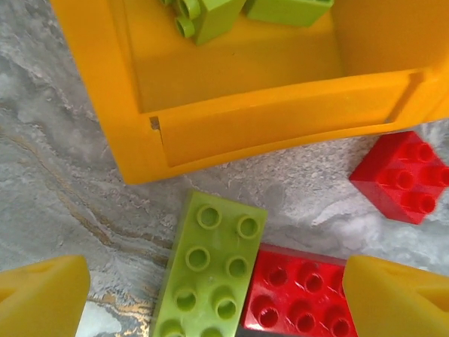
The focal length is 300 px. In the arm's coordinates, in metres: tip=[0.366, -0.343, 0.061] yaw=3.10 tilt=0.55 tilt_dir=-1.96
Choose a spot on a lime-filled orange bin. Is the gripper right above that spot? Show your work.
Lime-filled orange bin: at (268, 124)
Where the gripper would land: (204, 256)
Gap right in the picture ≈ 0.017 m
Gap up in the picture ≈ 0.047 m
Picture right, in the arm's axes = (cos(yaw), sin(yaw)) = (cos(3.10), sin(3.10)) = (-0.999, 0.042)
Picture up, in the arm's axes = (-sin(yaw), cos(yaw)) = (-0.042, -0.999)
Move = gap right × picture right + gap up × picture up = 0.017 × (-0.999, 0.042) + 0.047 × (-0.042, -0.999) = (-0.019, -0.046) m
New position = tip + move = (0.366, -0.343) + (-0.019, -0.046) = (0.347, -0.389) m
Length of the move = √((-0.019)² + (-0.046)²) = 0.050 m
Lined up (within 0.02 m)? 0.050 ≥ 0.02, so no
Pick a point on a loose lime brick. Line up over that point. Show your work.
Loose lime brick: at (208, 274)
Where the gripper would land: (204, 256)
Gap right in the picture ≈ 0.002 m
Gap up in the picture ≈ -0.008 m
Picture right, in the arm's axes = (cos(yaw), sin(yaw)) = (cos(3.10), sin(3.10)) = (-0.999, 0.042)
Picture up, in the arm's axes = (-sin(yaw), cos(yaw)) = (-0.042, -0.999)
Move = gap right × picture right + gap up × picture up = 0.002 × (-0.999, 0.042) + (-0.008) × (-0.042, -0.999) = (-0.002, 0.008) m
New position = tip + move = (0.366, -0.343) + (-0.002, 0.008) = (0.364, -0.335) m
Length of the move = √((-0.002)² + 0.008²) = 0.008 m
Lined up before moving (within 0.02 m)? 0.008 < 0.02, so yes
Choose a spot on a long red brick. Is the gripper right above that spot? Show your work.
Long red brick: at (294, 297)
Where the gripper would land: (204, 256)
Gap right in the picture ≈ 0.038 m
Gap up in the picture ≈ -0.019 m
Picture right, in the arm's axes = (cos(yaw), sin(yaw)) = (cos(3.10), sin(3.10)) = (-0.999, 0.042)
Picture up, in the arm's axes = (-sin(yaw), cos(yaw)) = (-0.042, -0.999)
Move = gap right × picture right + gap up × picture up = 0.038 × (-0.999, 0.042) + (-0.019) × (-0.042, -0.999) = (-0.037, 0.021) m
New position = tip + move = (0.366, -0.343) + (-0.037, 0.021) = (0.329, -0.322) m
Length of the move = √((-0.037)² + 0.021²) = 0.043 m
Lined up (within 0.02 m)? 0.043 ≥ 0.02, so no
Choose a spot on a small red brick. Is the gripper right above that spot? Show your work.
Small red brick: at (404, 176)
Where the gripper would land: (204, 256)
Gap right in the picture ≈ 0.091 m
Gap up in the picture ≈ 0.031 m
Picture right, in the arm's axes = (cos(yaw), sin(yaw)) = (cos(3.10), sin(3.10)) = (-0.999, 0.042)
Picture up, in the arm's axes = (-sin(yaw), cos(yaw)) = (-0.042, -0.999)
Move = gap right × picture right + gap up × picture up = 0.091 × (-0.999, 0.042) + 0.031 × (-0.042, -0.999) = (-0.092, -0.027) m
New position = tip + move = (0.366, -0.343) + (-0.092, -0.027) = (0.274, -0.370) m
Length of the move = √((-0.092)² + (-0.027)²) = 0.096 m
Lined up (within 0.02 m)? 0.096 ≥ 0.02, so no
